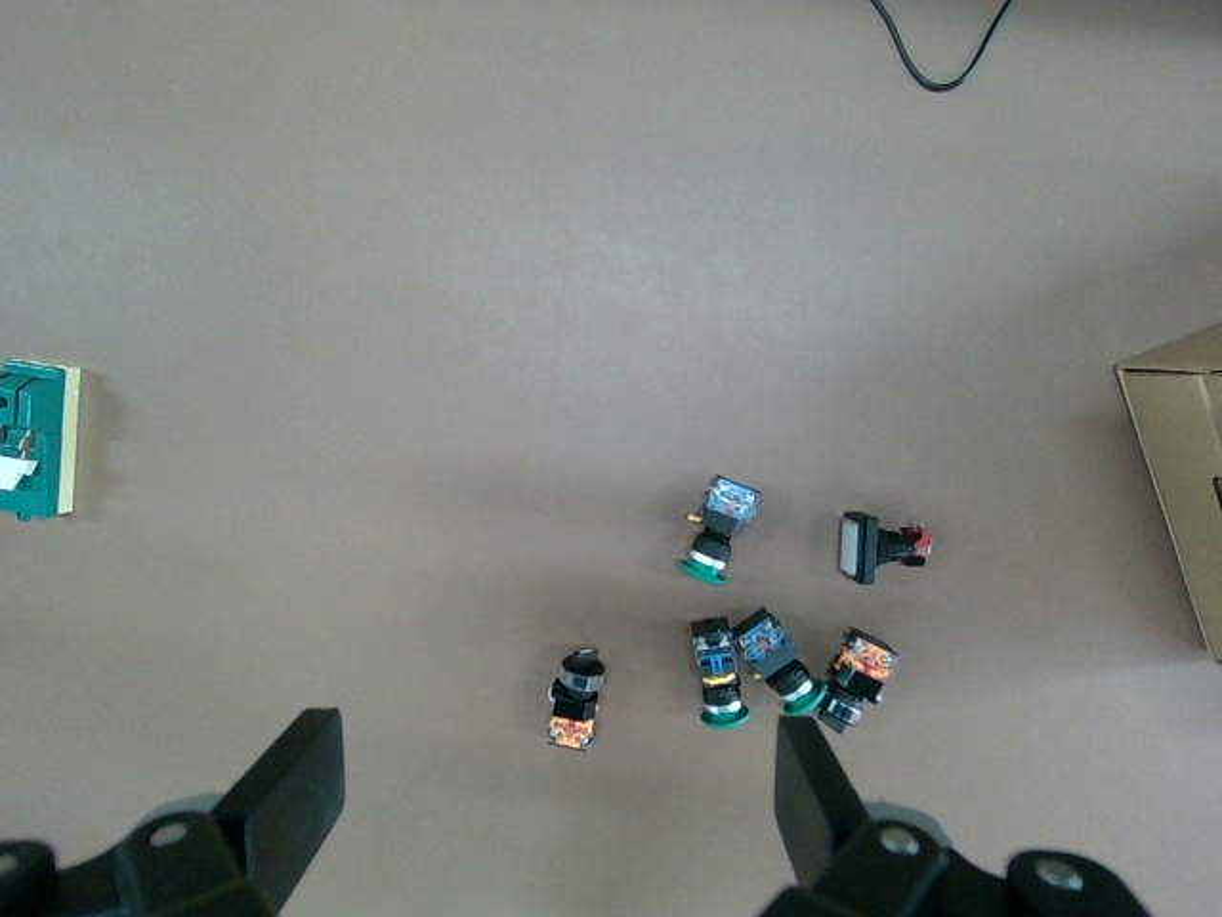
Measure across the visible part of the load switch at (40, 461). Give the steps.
Real size ≈ 11.9 cm
Edges: (40, 363), (40, 516)
Size in pixels = 516 − 363 = 153 px
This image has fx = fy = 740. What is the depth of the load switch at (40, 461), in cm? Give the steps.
Depth = focal length × real size ÷ size in pixels = 740 × 11.9 ÷ 153 = 57.6 cm
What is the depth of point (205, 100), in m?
0.557
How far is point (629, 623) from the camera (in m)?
0.591
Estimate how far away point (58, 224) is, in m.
0.574
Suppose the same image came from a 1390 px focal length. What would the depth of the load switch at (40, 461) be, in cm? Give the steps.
Depth = focal length × real size ÷ size in pixels = 1390 × 11.9 ÷ 153 = 108.1 cm
